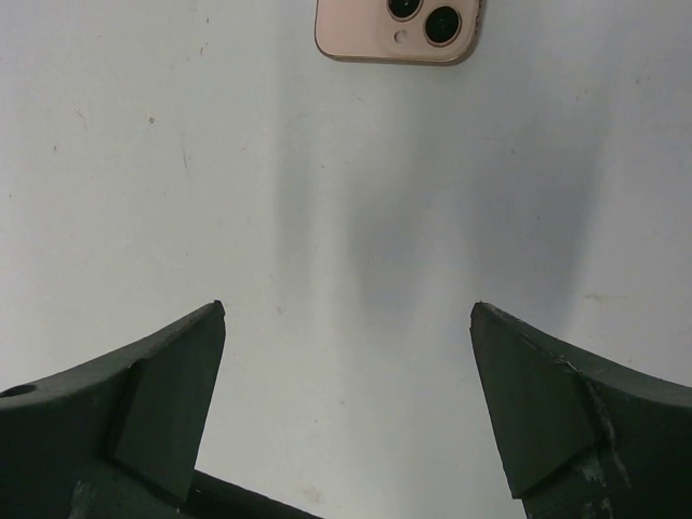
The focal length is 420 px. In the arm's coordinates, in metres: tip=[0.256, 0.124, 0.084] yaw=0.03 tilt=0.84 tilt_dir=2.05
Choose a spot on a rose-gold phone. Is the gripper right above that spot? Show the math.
Rose-gold phone: at (409, 31)
Going straight down, the gripper lands at: (408, 278)
Gap right in the image ≈ 0.004 m
Gap up in the image ≈ 0.108 m
Image right, in the arm's axes = (cos(yaw), sin(yaw)) = (cos(0.03), sin(0.03)) = (1.000, 0.030)
Image up, in the arm's axes = (-sin(yaw), cos(yaw)) = (-0.030, 1.000)
Move = gap right × image right + gap up × image up = 0.004 × (1.000, 0.030) + 0.108 × (-0.030, 1.000) = (0.001, 0.108) m
Target = tip + move = (0.256, 0.124) + (0.001, 0.108) = (0.257, 0.232) m
Distance to move = √(0.001² + 0.108²) = 0.108 m
Lined up (within 0.02 m)? 0.108 ≥ 0.02, so no
